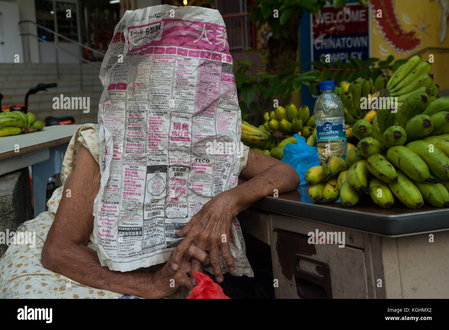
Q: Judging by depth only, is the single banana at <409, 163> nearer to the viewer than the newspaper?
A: Yes
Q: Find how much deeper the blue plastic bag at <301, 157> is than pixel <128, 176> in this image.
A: 0.20 meters
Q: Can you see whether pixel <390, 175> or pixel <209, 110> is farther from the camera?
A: Pixel <209, 110>
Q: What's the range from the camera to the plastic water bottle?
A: 1.28 meters
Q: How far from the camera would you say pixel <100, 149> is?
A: 1.23 meters
